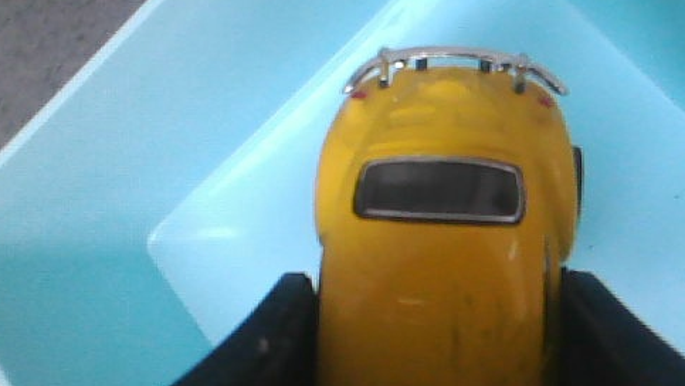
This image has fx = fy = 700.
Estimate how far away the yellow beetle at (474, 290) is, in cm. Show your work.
Actual size ≈ 3.5 cm
Opposite edges: (321, 285), (558, 294)
Apparent size = √((558 − 321)² + (294 − 285)²) = 237 px
Depth = focal length × actual size ÷ apparent size = 700 × 3.5 ÷ 237 = 10.3 cm
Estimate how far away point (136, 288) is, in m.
0.300
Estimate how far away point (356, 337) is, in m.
0.098
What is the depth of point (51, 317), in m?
0.254
